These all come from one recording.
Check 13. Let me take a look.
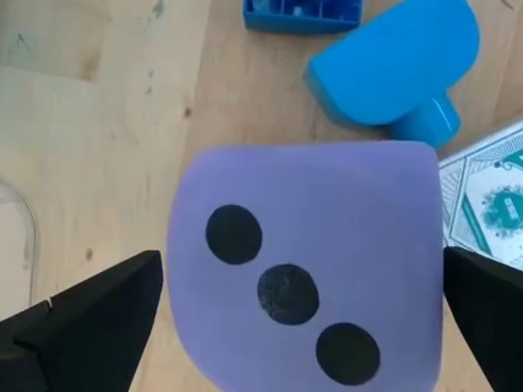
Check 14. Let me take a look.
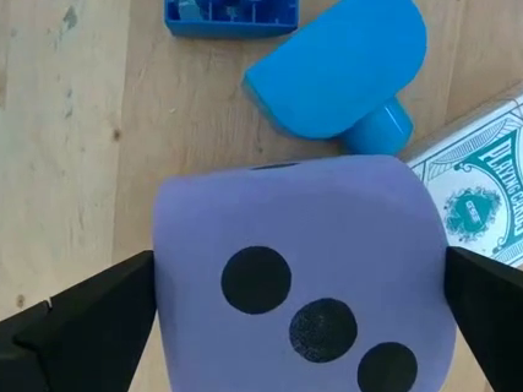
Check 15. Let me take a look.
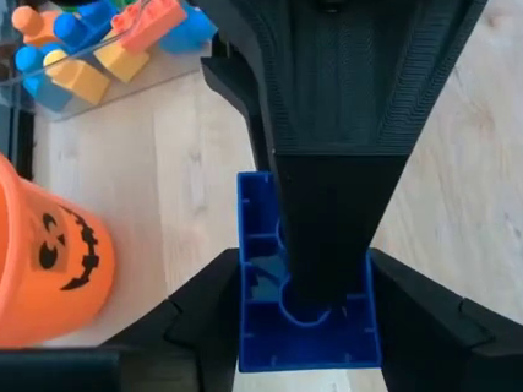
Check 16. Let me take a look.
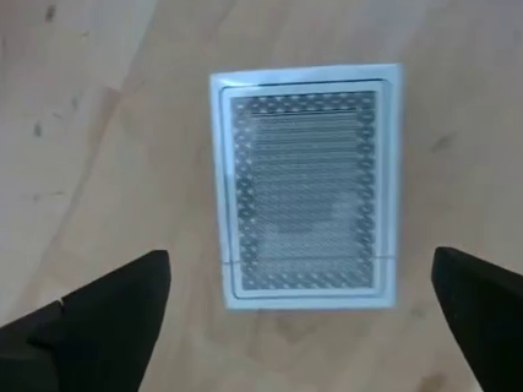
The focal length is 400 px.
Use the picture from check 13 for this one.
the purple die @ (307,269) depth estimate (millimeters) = 104
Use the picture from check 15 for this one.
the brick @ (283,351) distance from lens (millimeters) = 92
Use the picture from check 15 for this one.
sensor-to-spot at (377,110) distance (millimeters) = 67
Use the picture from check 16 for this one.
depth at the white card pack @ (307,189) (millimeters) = 149
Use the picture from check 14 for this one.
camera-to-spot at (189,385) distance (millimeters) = 99
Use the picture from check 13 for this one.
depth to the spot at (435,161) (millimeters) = 101
